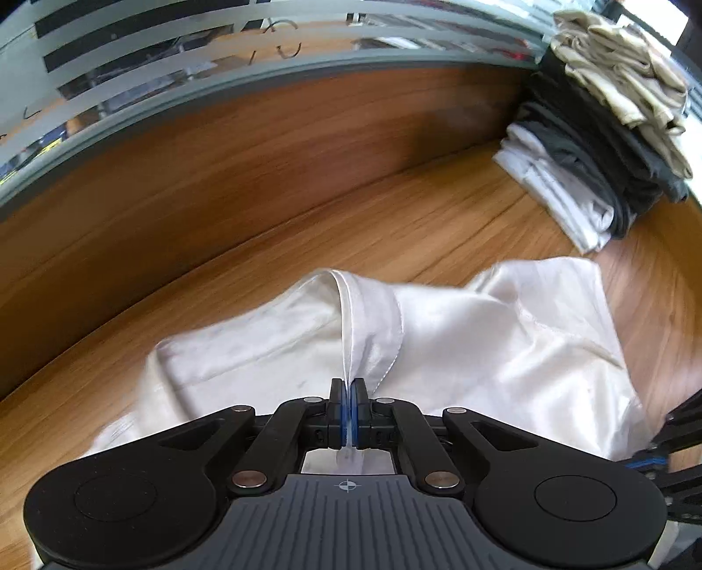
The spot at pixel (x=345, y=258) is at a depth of 25.1 cm.
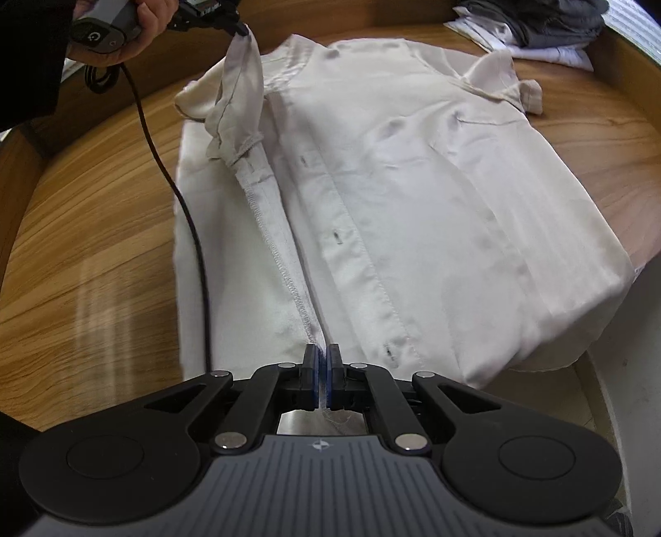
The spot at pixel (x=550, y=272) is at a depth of 19.0 cm.
